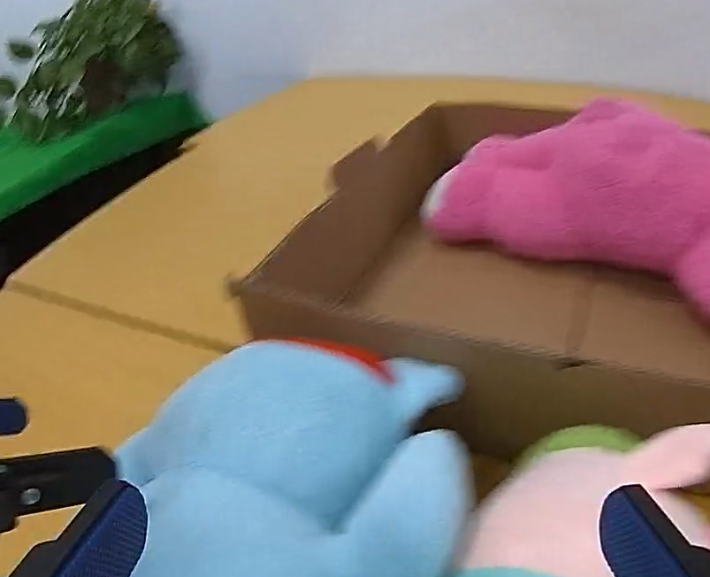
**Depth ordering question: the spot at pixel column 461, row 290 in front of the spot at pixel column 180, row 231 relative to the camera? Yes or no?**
yes

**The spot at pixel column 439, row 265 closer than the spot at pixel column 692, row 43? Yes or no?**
yes

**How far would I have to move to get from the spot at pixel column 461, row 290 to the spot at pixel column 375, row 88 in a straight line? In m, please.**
0.638m

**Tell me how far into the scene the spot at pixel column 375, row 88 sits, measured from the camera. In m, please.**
0.919m

